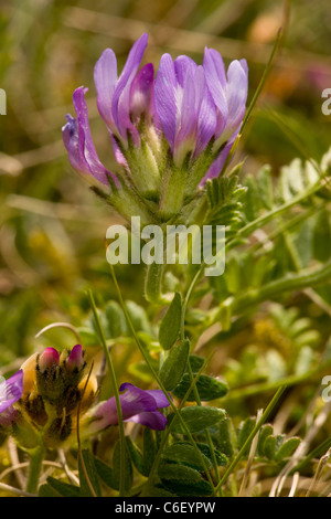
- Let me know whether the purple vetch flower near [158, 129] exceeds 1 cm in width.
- Yes.
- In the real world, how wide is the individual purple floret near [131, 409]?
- 0.7 cm.
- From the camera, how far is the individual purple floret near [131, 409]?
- 18.4 cm.
